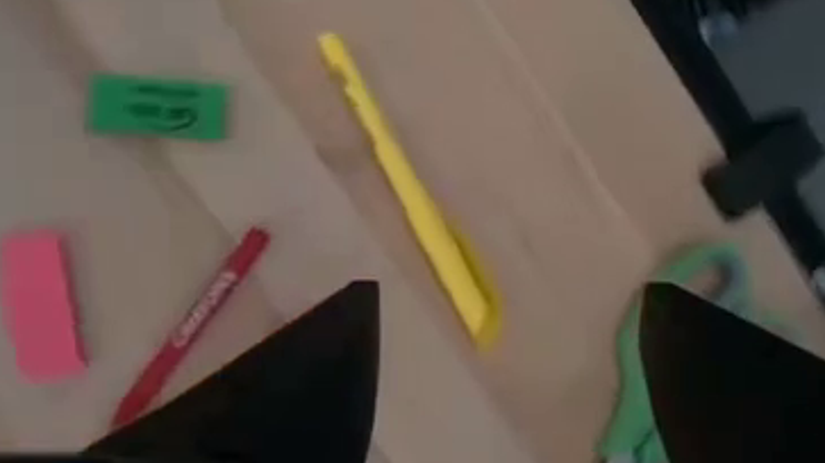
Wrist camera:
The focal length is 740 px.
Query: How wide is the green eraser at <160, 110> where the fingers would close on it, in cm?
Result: 2 centimeters
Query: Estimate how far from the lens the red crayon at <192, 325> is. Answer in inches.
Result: 10 inches
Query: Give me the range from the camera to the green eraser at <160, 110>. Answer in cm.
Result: 27 centimeters
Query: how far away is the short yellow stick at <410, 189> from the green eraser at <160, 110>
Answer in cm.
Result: 10 centimeters
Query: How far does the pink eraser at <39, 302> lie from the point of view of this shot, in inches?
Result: 10 inches
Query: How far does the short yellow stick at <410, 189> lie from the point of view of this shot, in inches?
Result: 11 inches
